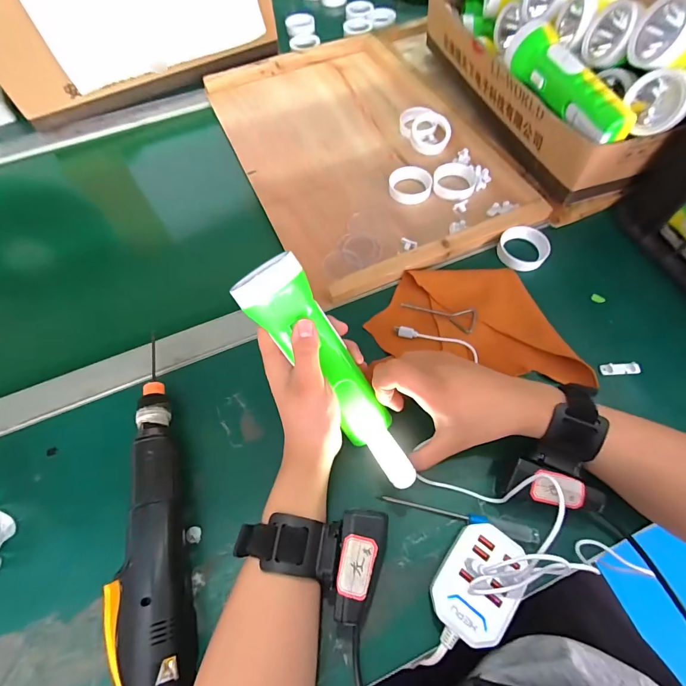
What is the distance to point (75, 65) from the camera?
0.528 metres

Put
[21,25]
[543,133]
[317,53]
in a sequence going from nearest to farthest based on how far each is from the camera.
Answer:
1. [543,133]
2. [21,25]
3. [317,53]

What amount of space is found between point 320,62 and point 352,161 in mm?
247

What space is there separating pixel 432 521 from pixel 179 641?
202 mm

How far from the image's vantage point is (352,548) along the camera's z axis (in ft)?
0.853

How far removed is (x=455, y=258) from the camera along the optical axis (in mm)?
422

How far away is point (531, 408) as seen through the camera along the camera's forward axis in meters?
0.270

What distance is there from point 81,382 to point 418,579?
1.213 feet

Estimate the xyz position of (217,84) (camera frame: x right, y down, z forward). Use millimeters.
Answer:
(-205, -423, 601)

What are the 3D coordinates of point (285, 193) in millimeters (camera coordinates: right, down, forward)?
(-76, -198, 487)

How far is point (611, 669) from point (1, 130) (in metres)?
1.053

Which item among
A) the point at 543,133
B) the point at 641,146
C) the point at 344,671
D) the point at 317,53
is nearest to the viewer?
the point at 344,671

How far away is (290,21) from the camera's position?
0.689 m

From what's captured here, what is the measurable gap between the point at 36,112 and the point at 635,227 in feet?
2.743

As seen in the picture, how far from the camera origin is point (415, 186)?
1.543ft

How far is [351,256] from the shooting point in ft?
1.396

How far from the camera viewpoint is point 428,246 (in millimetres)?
412

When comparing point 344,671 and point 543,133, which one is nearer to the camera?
point 344,671

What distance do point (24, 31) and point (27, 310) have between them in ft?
2.102

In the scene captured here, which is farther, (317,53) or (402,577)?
(317,53)

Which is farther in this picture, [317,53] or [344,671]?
[317,53]

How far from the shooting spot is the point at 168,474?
0.299 m

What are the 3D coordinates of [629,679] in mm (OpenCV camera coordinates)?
(252, 297, 323)
